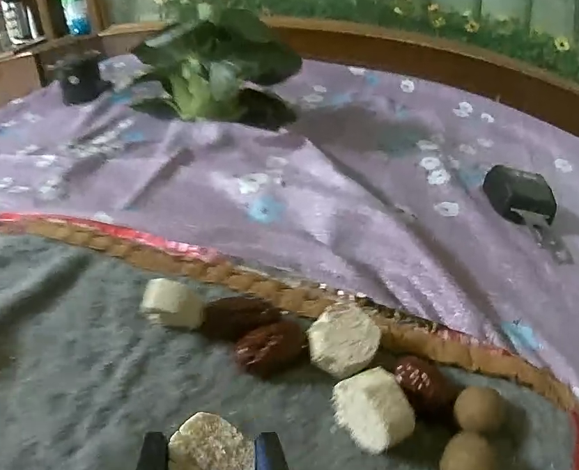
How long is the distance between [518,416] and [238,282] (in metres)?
0.140

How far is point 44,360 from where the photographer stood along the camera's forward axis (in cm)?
16.5

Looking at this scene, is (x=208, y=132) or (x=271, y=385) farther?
(x=208, y=132)

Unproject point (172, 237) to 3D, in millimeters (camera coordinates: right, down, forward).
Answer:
(-65, 1, 234)

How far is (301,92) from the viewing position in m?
0.486

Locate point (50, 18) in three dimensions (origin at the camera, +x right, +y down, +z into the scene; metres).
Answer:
(-0.829, -0.897, 1.321)

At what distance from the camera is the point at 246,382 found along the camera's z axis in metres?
0.163

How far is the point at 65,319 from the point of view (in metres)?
0.185

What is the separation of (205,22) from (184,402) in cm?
30.8

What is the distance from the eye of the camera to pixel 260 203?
269mm

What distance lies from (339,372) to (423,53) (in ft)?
3.758

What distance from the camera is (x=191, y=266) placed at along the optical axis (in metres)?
0.211

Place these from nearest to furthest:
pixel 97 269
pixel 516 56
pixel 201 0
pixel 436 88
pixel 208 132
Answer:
pixel 97 269
pixel 208 132
pixel 436 88
pixel 516 56
pixel 201 0

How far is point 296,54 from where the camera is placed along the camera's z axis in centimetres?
36.9

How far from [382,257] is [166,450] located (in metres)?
0.161

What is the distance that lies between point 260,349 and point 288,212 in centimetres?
11.3

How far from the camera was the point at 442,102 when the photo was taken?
49.2 centimetres

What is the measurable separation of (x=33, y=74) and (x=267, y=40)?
54.37 inches

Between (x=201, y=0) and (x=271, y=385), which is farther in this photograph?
(x=201, y=0)

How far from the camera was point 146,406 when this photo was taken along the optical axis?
15.1 cm

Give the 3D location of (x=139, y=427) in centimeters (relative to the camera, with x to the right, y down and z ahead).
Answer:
(-5.6, 7.2, 14.3)

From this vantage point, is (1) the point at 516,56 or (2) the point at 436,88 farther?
(1) the point at 516,56

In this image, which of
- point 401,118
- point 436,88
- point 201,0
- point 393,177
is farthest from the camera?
point 201,0
